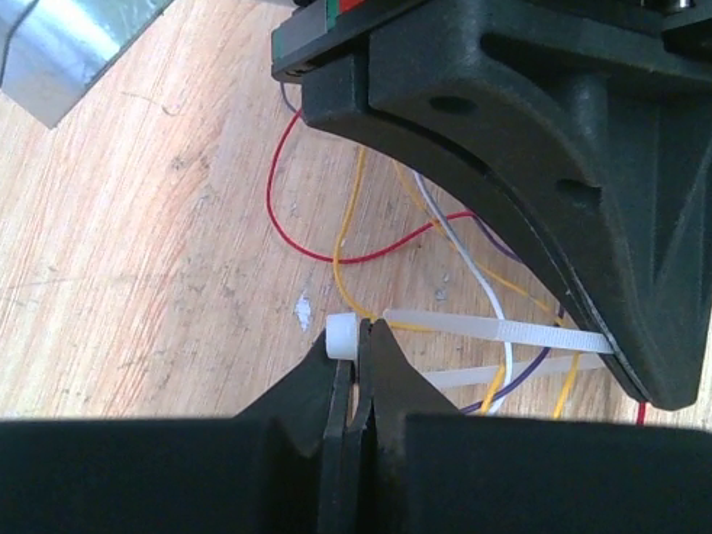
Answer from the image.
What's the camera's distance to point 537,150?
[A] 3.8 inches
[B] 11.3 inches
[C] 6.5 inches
A

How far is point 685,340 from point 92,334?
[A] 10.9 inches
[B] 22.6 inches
A

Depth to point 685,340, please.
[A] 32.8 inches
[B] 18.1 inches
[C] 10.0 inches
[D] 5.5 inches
D

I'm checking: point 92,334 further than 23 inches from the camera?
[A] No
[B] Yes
A

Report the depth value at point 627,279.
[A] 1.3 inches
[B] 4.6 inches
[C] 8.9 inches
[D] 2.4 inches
B

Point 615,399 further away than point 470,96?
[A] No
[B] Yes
B

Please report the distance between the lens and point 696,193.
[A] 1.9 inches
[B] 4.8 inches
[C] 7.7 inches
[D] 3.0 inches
B

